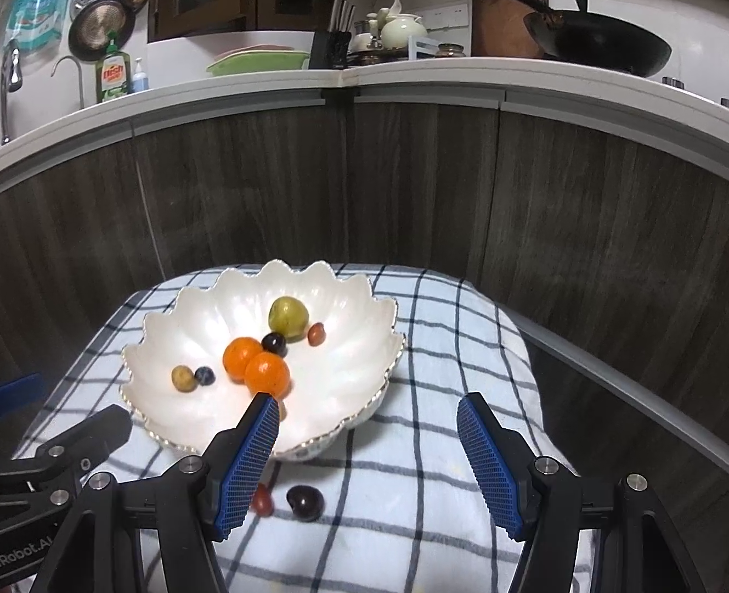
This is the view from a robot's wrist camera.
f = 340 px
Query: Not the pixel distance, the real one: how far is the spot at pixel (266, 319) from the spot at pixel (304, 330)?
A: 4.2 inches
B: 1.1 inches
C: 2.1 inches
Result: C
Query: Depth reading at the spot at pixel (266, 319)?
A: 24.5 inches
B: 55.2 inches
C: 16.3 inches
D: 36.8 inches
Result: C
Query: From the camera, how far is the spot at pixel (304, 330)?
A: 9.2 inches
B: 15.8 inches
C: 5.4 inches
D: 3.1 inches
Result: B
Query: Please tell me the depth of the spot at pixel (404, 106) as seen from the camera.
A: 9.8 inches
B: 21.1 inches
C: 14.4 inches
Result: B
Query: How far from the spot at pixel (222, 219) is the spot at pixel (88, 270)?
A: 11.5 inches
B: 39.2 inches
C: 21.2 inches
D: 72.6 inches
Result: A
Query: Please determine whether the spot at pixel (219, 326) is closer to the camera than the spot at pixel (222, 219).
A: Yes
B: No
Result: A
